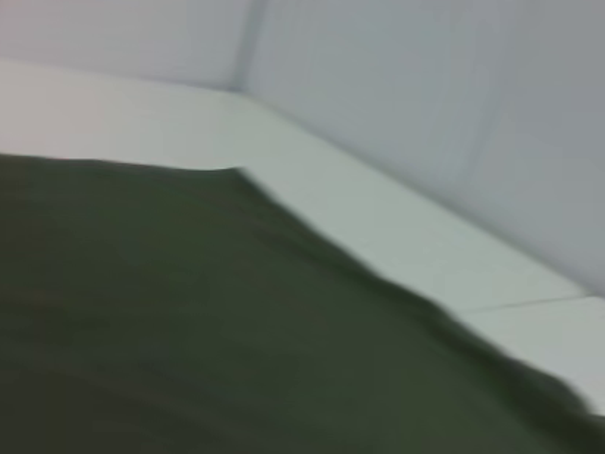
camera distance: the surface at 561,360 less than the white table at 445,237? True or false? true
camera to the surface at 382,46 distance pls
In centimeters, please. approximately 114.9 centimeters
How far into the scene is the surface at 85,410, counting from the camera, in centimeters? approximately 43.3 centimeters
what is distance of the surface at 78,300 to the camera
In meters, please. approximately 0.538 meters
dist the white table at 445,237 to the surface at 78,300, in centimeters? approximately 51.3 centimeters
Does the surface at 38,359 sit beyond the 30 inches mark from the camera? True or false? false
